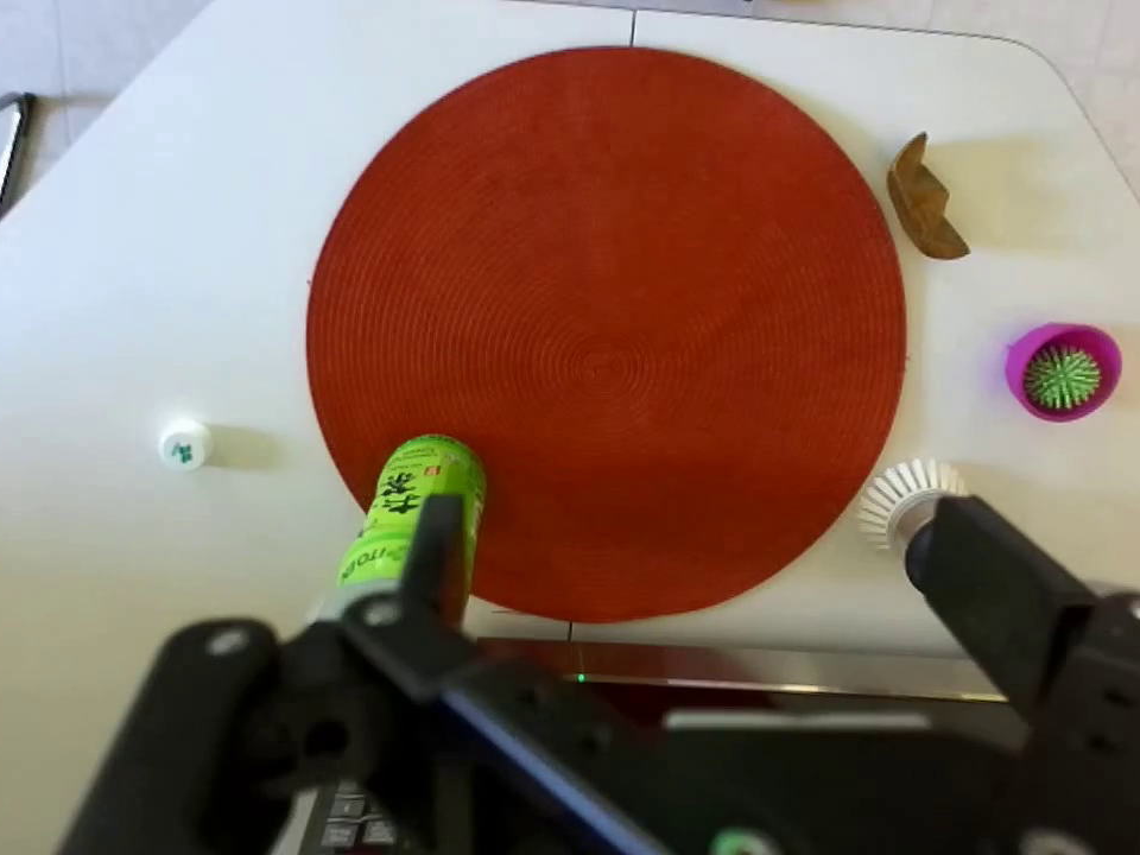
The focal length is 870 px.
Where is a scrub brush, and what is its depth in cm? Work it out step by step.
Location: (909, 487)
Opposite edges: (867, 535), (943, 463)
Size in the image = sqrt((943 - 867)^2 + (535 - 463)^2) = 105 px
Real size ≈ 6.7 cm
Distance from the camera = focal length * real size / size in the image = 870 * 6.7 / 105 = 55.5 cm
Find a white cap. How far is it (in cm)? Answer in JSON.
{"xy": [184, 445], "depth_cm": 56.3}
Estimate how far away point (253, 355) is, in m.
0.554
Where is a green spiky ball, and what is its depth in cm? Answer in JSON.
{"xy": [1064, 377], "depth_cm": 52.6}
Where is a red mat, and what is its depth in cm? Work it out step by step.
Location: (606, 238)
Opposite edges: (378, 153), (843, 509)
Size in the image = sqrt((843 - 378)^2 + (509 - 153)^2) = 586 px
Real size ≈ 37.3 cm
Distance from the camera = focal length * real size / size in the image = 870 * 37.3 / 586 = 55.4 cm
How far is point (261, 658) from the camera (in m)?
0.105
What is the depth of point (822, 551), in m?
0.596
